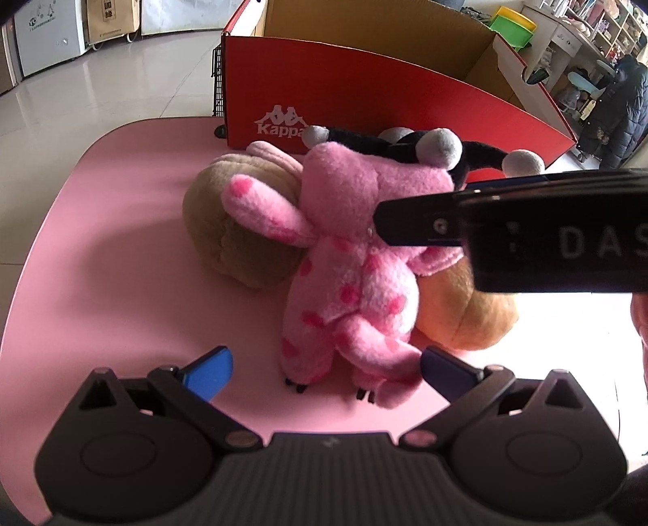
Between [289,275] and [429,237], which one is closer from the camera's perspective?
[429,237]

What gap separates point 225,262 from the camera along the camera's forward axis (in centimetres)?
15.7

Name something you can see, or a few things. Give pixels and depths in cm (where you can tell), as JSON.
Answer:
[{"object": "black wire basket", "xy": [219, 77]}, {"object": "pink table", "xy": [122, 263], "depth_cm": 17.4}, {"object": "pink spotted plush", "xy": [357, 251], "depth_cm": 13.4}, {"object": "tan plush", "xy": [235, 227]}, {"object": "orange plush", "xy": [466, 320], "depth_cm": 15.5}]

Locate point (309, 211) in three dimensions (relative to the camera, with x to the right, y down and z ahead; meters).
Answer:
(-0.010, -0.032, 0.138)

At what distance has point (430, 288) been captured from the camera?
15.8cm

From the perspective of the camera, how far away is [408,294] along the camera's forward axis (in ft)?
0.460

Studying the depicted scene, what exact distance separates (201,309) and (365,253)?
0.108 meters

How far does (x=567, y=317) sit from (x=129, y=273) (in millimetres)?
395

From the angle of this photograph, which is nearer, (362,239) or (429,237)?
(429,237)

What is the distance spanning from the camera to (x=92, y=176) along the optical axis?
202 millimetres

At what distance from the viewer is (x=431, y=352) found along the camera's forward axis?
12.6 cm

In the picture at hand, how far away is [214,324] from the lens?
6.77 inches

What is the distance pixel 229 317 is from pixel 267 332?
0.025 metres

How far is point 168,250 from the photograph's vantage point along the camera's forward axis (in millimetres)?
187

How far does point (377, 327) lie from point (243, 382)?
3.30 inches

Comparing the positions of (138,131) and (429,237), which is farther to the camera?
(138,131)

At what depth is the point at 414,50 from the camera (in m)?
0.326

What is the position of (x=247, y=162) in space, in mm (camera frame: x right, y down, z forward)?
(-44, -62, 147)
